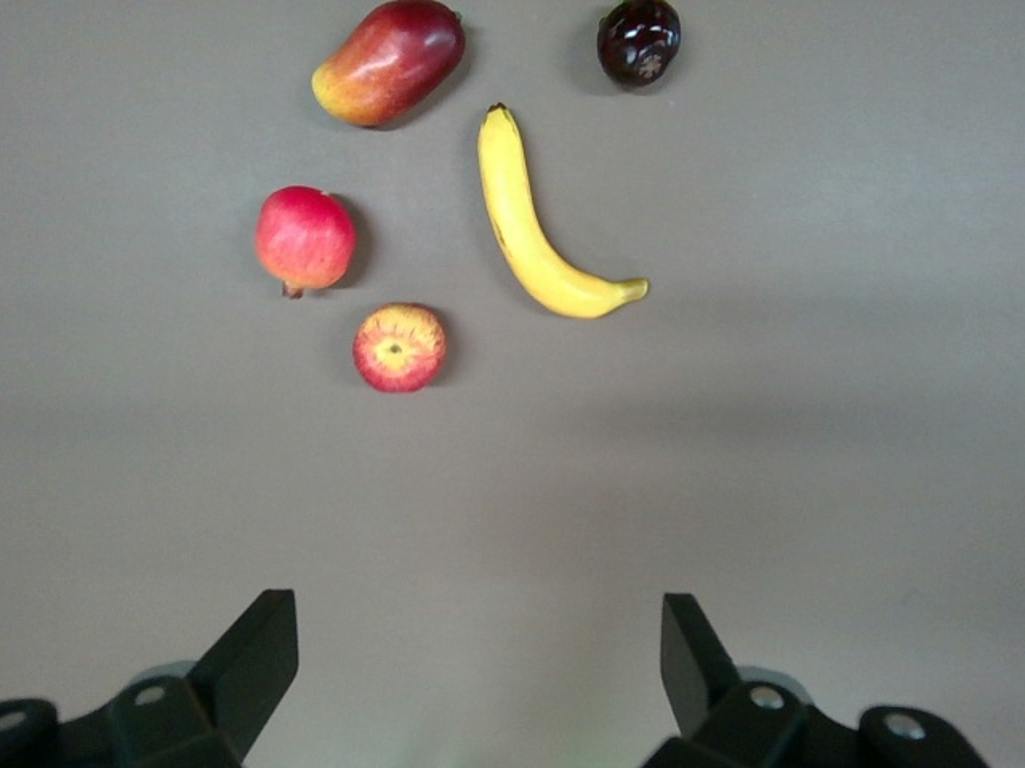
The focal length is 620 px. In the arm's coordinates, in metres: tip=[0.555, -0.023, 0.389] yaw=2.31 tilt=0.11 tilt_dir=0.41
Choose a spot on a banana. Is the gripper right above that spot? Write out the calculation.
Banana: pixel (564, 288)
Going straight down, the gripper lands at: (521, 374)
Error right in the picture ≈ 0.038 m
Error up in the picture ≈ 0.075 m
Picture right, in the arm's axes = (cos(yaw), sin(yaw)) = (cos(2.31), sin(2.31)) = (-0.674, 0.739)
Picture up, in the arm's axes = (-sin(yaw), cos(yaw)) = (-0.739, -0.674)
Move = error right × picture right + error up × picture up = 0.038 × (-0.674, 0.739) + 0.075 × (-0.739, -0.674) = (-0.081, -0.022) m
Goal = tip + move = (0.555, -0.023) + (-0.081, -0.022) = (0.474, -0.045) m
Distance to move = √((-0.081)² + (-0.022)²) = 0.084 m
Lined up (within 0.02 m)? 0.084 ≥ 0.02, so no
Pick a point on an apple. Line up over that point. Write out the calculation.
Apple: pixel (401, 340)
Going straight down, the gripper lands at: (521, 374)
Error right in the picture ≈ -0.090 m
Error up in the picture ≈ 0.040 m
Picture right, in the arm's axes = (cos(yaw), sin(yaw)) = (cos(2.31), sin(2.31)) = (-0.674, 0.739)
Picture up, in the arm's axes = (-sin(yaw), cos(yaw)) = (-0.739, -0.674)
Move = error right × picture right + error up × picture up = -0.090 × (-0.674, 0.739) + 0.040 × (-0.739, -0.674) = (0.031, -0.093) m
Goal = tip + move = (0.555, -0.023) + (0.031, -0.093) = (0.586, -0.116) m
Distance to move = √(0.031² + (-0.093)²) = 0.098 m
Lined up before the move (within 0.02 m)? 0.098 ≥ 0.02, so no
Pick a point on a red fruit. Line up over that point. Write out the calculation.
Red fruit: pixel (305, 228)
Going straight down, the gripper lands at: (521, 374)
Error right in the picture ≈ -0.156 m
Error up in the picture ≈ 0.126 m
Picture right, in the arm's axes = (cos(yaw), sin(yaw)) = (cos(2.31), sin(2.31)) = (-0.674, 0.739)
Picture up, in the arm's axes = (-sin(yaw), cos(yaw)) = (-0.739, -0.674)
Move = error right × picture right + error up × picture up = -0.156 × (-0.674, 0.739) + 0.126 × (-0.739, -0.674) = (0.012, -0.200) m
Goal = tip + move = (0.555, -0.023) + (0.012, -0.200) = (0.567, -0.223) m
Distance to move = √(0.012² + (-0.200)²) = 0.200 m
Lined up before the move (within 0.02 m)? 0.200 ≥ 0.02, so no
